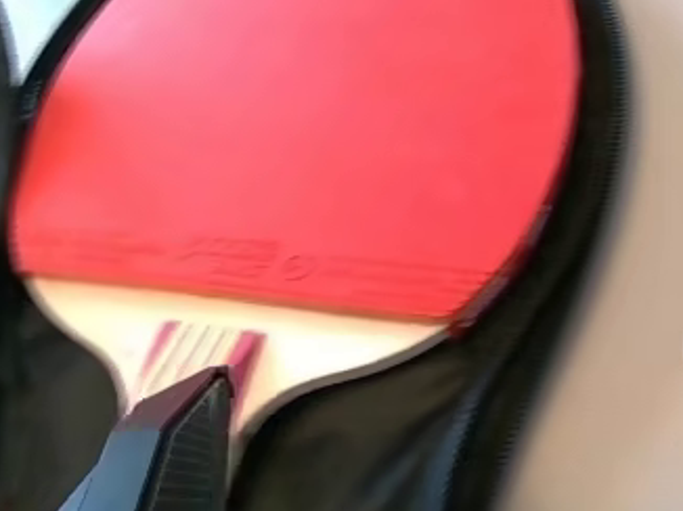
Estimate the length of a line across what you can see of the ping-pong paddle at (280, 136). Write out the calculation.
Real size ≈ 15.2 cm
Opposite edges: (12, 250), (574, 13)
Apparent size = √((574 − 12)² + (250 − 13)²) = 610 px
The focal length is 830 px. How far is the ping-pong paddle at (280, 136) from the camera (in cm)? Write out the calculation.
Depth = focal length × real size ÷ apparent size = 830 × 15.2 ÷ 610 = 20.7 cm
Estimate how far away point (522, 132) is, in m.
0.19
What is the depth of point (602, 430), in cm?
17.3
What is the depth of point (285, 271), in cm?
18.7
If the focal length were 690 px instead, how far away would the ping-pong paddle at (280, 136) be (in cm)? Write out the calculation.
Depth = focal length × real size ÷ apparent size = 690 × 15.2 ÷ 610 = 17.2 cm
